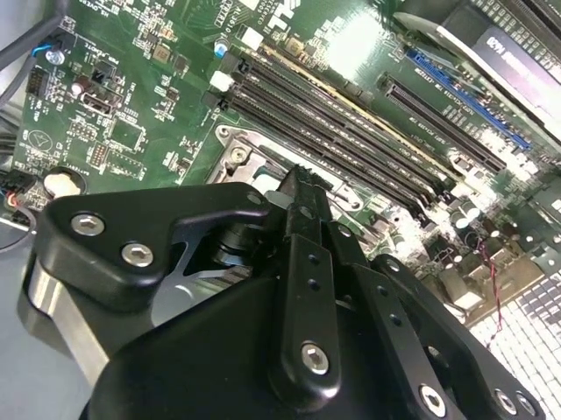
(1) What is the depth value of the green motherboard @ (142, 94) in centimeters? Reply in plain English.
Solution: About 18 cm from the camera.
